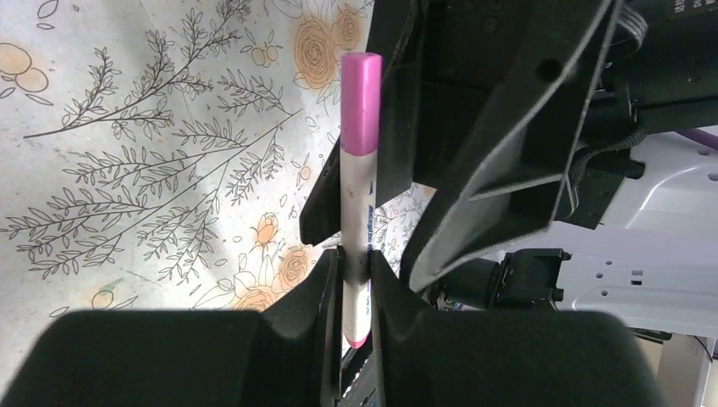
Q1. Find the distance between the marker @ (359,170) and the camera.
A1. 12.2 centimeters

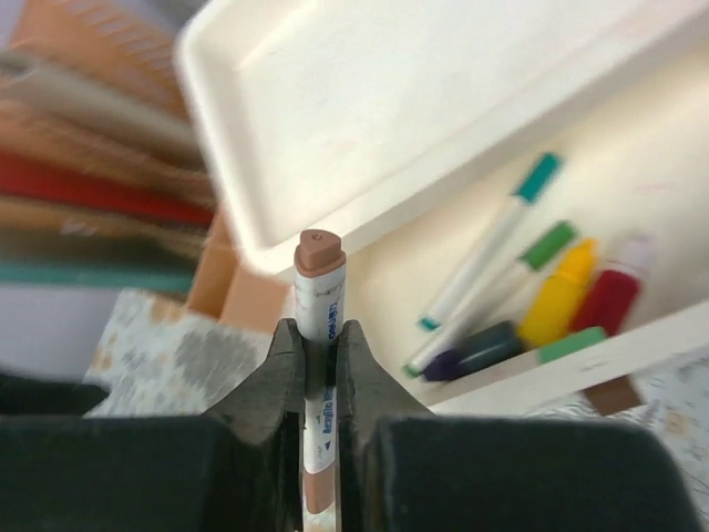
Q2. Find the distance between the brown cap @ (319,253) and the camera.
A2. 10.9 centimeters

